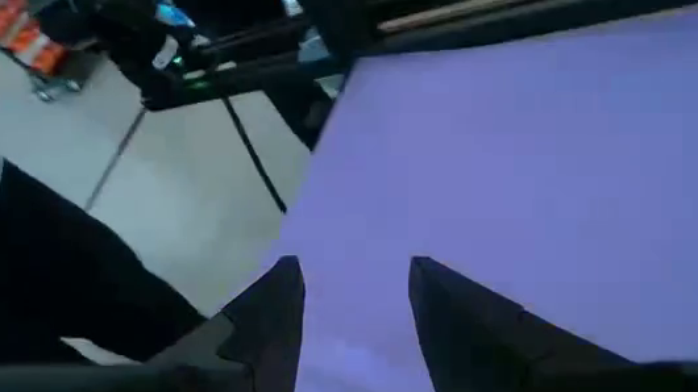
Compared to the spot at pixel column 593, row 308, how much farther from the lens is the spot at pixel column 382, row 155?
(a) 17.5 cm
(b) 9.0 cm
(b) 9.0 cm
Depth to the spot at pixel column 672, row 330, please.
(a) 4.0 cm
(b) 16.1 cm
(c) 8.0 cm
(b) 16.1 cm
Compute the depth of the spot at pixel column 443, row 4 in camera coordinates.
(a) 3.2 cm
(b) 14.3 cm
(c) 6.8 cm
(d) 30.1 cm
(d) 30.1 cm
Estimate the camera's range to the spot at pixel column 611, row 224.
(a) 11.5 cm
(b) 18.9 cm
(b) 18.9 cm
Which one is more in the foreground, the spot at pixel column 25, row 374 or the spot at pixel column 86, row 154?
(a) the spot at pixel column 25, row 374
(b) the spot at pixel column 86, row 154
(a) the spot at pixel column 25, row 374
